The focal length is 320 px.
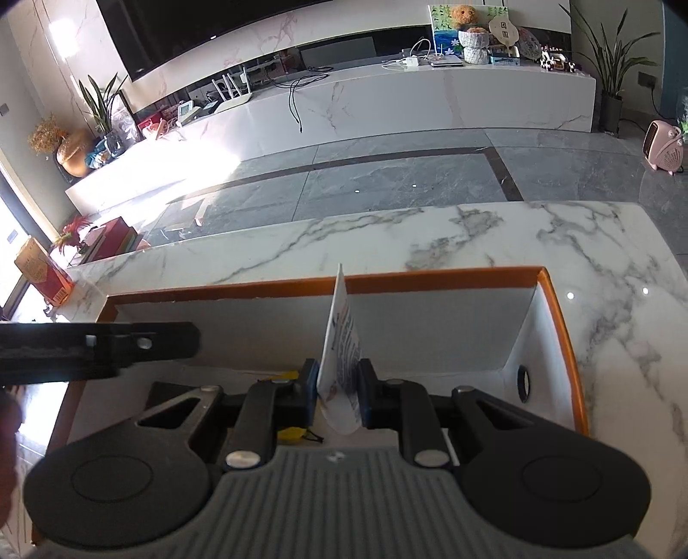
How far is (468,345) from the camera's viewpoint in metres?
0.189

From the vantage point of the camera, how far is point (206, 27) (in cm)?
105.6

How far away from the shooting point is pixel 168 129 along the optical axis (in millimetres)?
1455

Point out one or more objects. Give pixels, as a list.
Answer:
- white Vaseline tube (342,344)

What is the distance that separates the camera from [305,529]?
0.038 m

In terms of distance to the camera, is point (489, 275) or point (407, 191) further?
point (407, 191)

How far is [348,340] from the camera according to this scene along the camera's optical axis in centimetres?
12.5

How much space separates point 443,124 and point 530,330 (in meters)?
1.413

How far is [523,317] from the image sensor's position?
15.8 centimetres

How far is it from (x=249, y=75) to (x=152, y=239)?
95.4cm

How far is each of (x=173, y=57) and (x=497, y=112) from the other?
1625 mm

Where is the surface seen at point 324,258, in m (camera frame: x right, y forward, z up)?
(-0.016, 0.341, 0.034)

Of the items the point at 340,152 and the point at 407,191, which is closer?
the point at 407,191

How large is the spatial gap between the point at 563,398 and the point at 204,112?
1.819 metres

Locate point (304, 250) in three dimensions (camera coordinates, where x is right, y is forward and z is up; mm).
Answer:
(-40, 358, 44)

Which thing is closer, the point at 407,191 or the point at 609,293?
the point at 609,293

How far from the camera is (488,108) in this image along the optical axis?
1164 millimetres

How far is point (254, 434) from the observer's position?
0.066 metres
